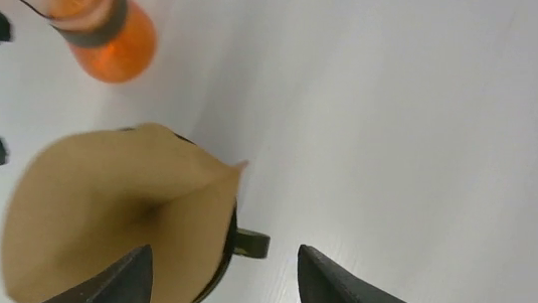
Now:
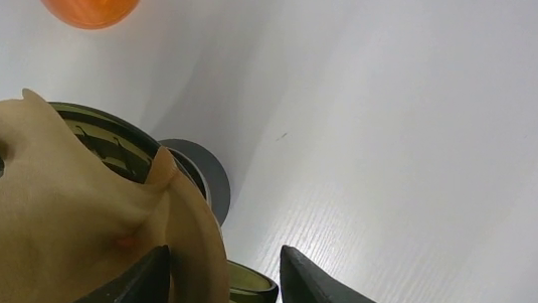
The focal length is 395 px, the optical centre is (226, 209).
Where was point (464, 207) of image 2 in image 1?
[414, 190]
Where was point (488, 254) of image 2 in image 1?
[439, 225]
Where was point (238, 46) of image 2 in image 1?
[227, 86]
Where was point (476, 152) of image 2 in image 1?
[417, 146]
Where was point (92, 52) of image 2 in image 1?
[117, 100]
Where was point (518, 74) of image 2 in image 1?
[439, 86]
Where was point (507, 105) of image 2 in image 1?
[435, 109]
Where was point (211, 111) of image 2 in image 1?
[211, 135]
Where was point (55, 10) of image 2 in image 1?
[90, 72]
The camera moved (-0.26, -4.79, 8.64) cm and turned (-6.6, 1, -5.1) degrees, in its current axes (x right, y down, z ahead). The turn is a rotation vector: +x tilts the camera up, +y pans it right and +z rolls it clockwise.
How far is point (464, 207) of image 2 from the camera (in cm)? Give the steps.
Same point in image 1: (414, 190)
Lens distortion: small
With the camera's turn undone = (414, 190) rotated by (6.6, -1, 5.1) degrees = (410, 161)
Shift in x = 410 - 464 = -54 px
Pixels from centre = 410 - 226 = 184 px
Depth = (focal length * move right - pixels from centre * move ahead) / shift = (395 * (-0.26) - 184 * 8.64) / (-54) = (-102.7 - 1589.76) / (-54) = -1692.46 / (-54) = 31.3 cm
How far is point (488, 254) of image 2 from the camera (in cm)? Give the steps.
Same point in image 1: (439, 225)
Lens distortion: small
With the camera's turn undone = (439, 225) rotated by (6.6, -1, 5.1) degrees = (430, 198)
Shift in x = 430 - 488 = -58 px
Pixels from centre = 430 - 226 = 204 px
Depth = (focal length * move right - pixels from centre * move ahead) / shift = (395 * (-0.26) - 204 * 8.64) / (-58) = (-102.7 - 1762.56) / (-58) = -1865.26 / (-58) = 32.2 cm
